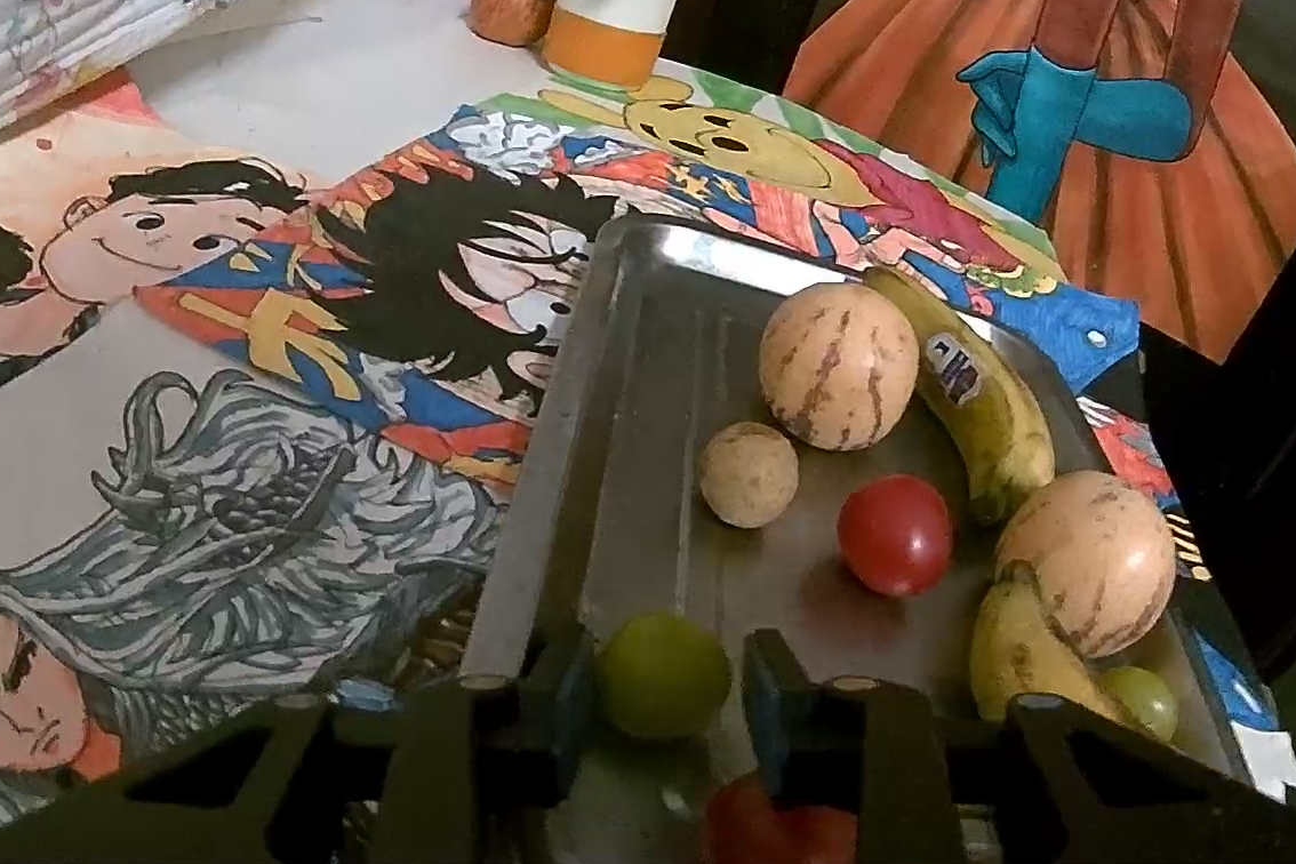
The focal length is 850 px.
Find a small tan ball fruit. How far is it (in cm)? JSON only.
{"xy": [746, 476], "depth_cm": 22.0}
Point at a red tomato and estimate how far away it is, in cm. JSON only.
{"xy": [893, 535], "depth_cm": 21.5}
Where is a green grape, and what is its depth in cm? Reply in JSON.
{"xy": [664, 676], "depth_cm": 15.6}
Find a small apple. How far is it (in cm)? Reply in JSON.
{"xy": [513, 4], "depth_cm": 54.9}
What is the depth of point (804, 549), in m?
0.23
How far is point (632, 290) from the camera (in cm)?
31.2
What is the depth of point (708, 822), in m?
0.14
